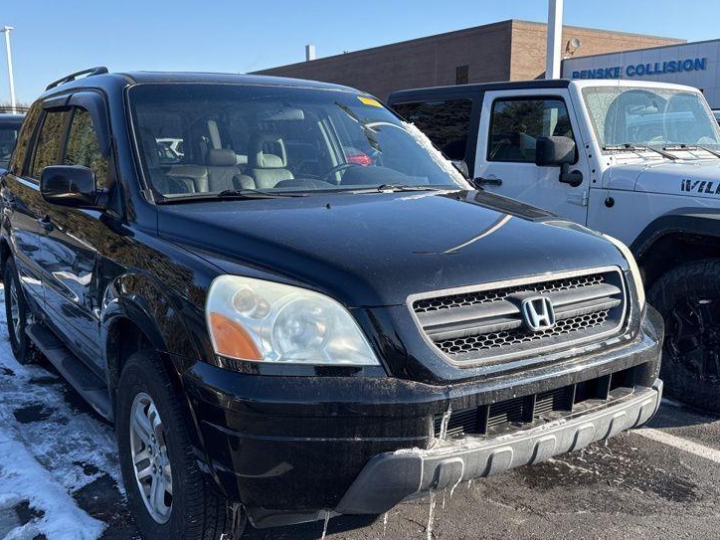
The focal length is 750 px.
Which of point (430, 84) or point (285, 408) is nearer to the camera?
point (285, 408)

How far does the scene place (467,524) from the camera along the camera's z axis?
3252mm

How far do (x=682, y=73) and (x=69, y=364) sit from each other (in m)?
30.6

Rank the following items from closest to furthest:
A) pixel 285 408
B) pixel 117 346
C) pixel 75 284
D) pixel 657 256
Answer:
pixel 285 408
pixel 117 346
pixel 75 284
pixel 657 256

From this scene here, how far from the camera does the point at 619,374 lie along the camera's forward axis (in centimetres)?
297

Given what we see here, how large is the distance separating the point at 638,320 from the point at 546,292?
1.77 ft

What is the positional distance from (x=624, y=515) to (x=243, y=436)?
6.45 feet

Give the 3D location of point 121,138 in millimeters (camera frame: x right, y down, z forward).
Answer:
(-1069, -588, 3358)

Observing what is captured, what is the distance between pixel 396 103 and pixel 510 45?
2933 cm

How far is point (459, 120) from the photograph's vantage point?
6.58 meters

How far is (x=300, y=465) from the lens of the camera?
231 centimetres

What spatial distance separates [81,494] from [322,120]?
220cm

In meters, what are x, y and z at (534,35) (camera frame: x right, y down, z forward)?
(8.06, -10.84, 35.18)

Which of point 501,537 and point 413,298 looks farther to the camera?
point 501,537

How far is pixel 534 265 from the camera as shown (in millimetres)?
2723

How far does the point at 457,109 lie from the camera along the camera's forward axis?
6588 mm

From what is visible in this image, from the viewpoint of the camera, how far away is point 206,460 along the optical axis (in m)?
2.46

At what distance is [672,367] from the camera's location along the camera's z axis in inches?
186

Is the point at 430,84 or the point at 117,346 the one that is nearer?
the point at 117,346

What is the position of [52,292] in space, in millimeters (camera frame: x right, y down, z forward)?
(-1783, 133, 4300)

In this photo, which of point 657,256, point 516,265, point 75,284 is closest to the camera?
point 516,265

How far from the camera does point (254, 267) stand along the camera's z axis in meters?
2.53

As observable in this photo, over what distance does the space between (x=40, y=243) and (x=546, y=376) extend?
319 centimetres
